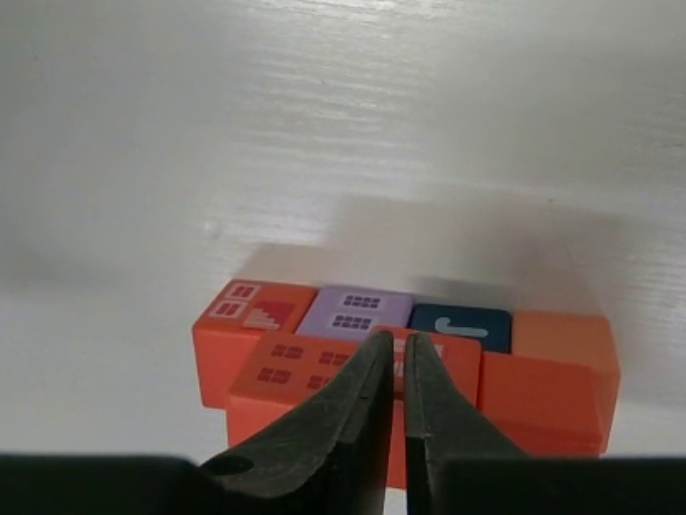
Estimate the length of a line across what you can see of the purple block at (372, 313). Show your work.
Actual size: about 3.0 cm
Edge pixels: (306, 313), (409, 313)
Size in pixels = 409 - 306 = 103 px
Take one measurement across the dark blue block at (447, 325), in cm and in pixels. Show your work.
Actual size: about 2.9 cm
Edge pixels: (411, 321), (510, 332)
Size in pixels = sqrt((510 - 411)^2 + (332 - 321)^2) = 100 px
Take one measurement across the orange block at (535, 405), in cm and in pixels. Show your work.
Actual size: about 2.9 cm
Edge pixels: (481, 398), (603, 415)
Size in pixels = sqrt((603 - 481)^2 + (415 - 398)^2) = 123 px
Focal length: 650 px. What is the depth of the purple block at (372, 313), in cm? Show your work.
Distance = focal length * actual size / size in pixels = 650 * 3.0 / 103 = 18.9 cm
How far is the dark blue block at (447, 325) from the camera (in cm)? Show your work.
Distance = focal length * actual size / size in pixels = 650 * 2.9 / 100 = 18.9 cm
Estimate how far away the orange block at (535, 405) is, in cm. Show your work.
Distance = focal length * actual size / size in pixels = 650 * 2.9 / 123 = 15.3 cm
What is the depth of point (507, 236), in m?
0.192
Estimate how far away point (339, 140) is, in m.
0.186
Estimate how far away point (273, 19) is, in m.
0.173
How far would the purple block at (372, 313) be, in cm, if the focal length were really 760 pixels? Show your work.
Distance = focal length * actual size / size in pixels = 760 * 3.0 / 103 = 22.1 cm
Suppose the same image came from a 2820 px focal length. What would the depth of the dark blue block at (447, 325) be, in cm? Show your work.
Distance = focal length * actual size / size in pixels = 2820 * 2.9 / 100 = 81.8 cm
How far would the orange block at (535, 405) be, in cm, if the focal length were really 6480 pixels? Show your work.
Distance = focal length * actual size / size in pixels = 6480 * 2.9 / 123 = 152.8 cm
